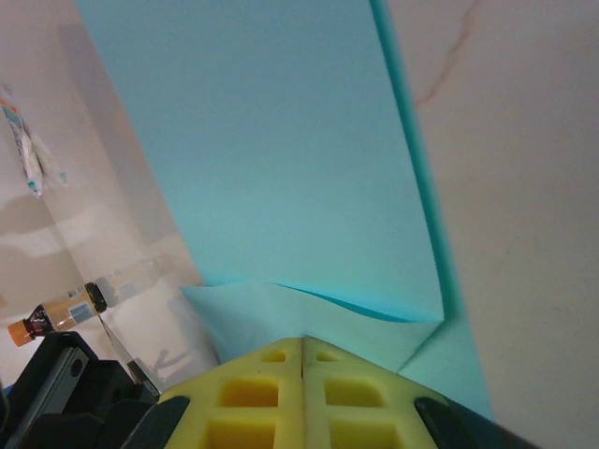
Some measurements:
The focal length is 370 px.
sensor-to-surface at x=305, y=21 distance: 5.2 cm
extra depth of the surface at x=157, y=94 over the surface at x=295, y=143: 3.1 cm
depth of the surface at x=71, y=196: 33.3 cm
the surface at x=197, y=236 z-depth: 11.7 cm
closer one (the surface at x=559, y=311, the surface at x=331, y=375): The surface at x=559, y=311
